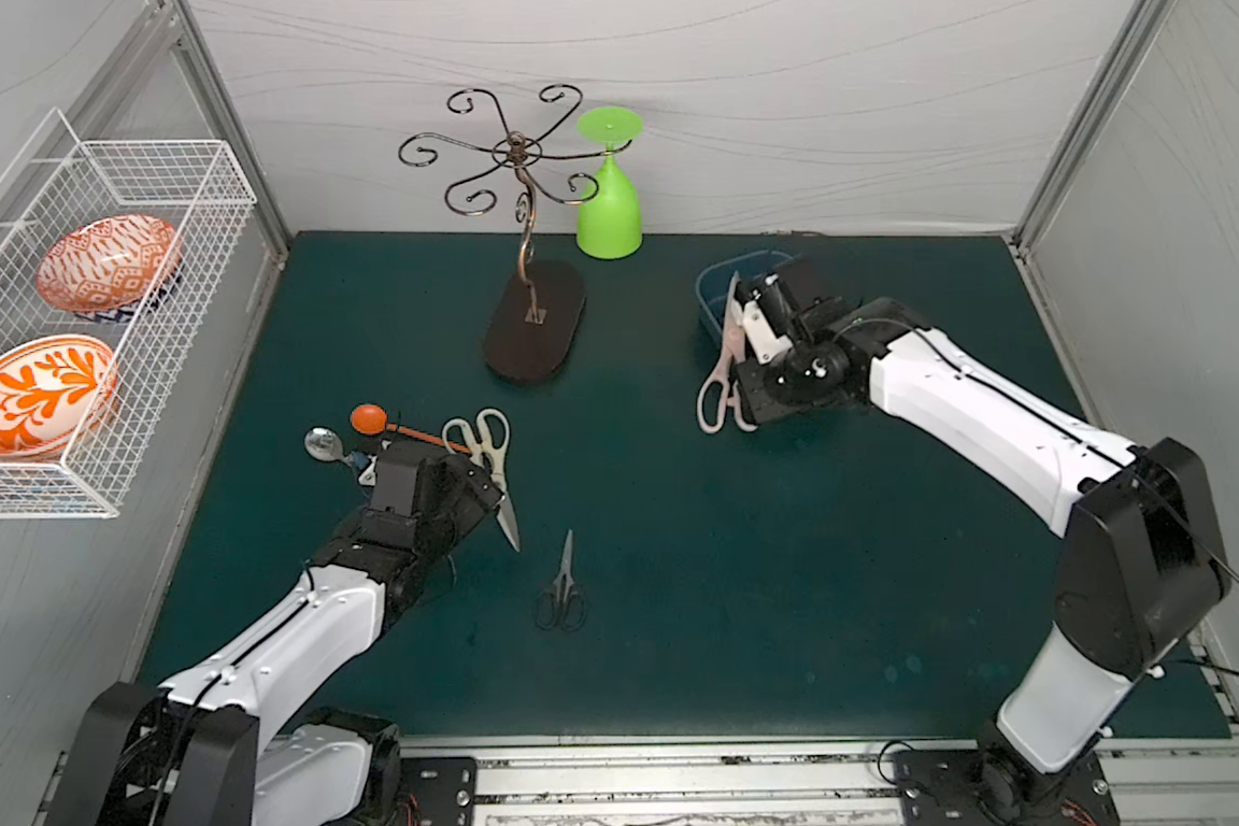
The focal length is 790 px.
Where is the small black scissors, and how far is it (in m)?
(559, 602), 0.872 m
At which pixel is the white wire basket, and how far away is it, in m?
(57, 325), 0.719 m
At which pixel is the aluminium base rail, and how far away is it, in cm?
(535, 797), 76.5 cm
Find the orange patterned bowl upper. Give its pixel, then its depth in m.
(99, 267), 0.736 m
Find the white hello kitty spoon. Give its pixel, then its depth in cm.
(324, 444), 98.8 cm
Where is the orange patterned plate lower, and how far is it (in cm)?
(61, 388), 65.3 cm
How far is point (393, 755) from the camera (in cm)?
67.5
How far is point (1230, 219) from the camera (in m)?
0.86
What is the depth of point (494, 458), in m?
0.98
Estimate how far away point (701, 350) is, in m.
1.12
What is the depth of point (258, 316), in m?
1.19
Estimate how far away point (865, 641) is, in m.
0.87
